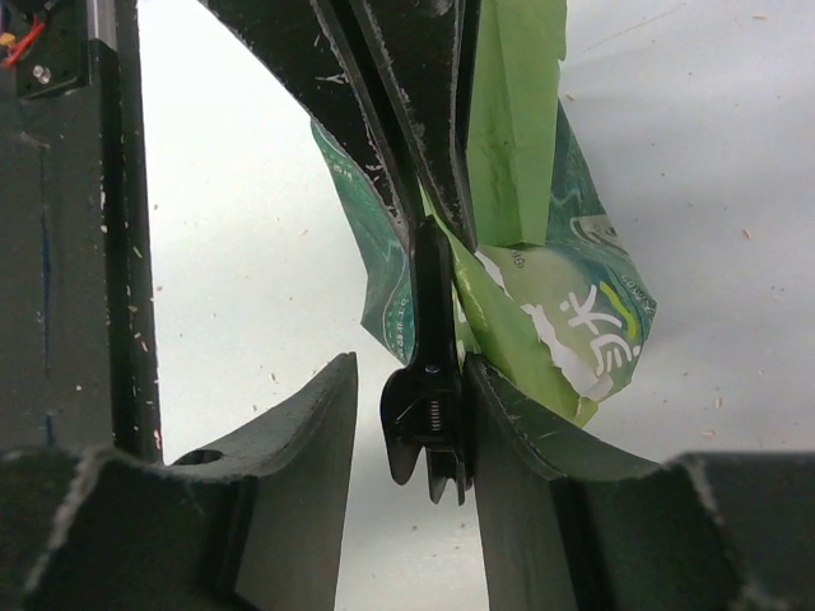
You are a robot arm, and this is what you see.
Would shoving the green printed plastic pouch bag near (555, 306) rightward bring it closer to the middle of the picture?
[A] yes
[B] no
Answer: B
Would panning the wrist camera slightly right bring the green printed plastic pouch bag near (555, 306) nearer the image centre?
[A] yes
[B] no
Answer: A
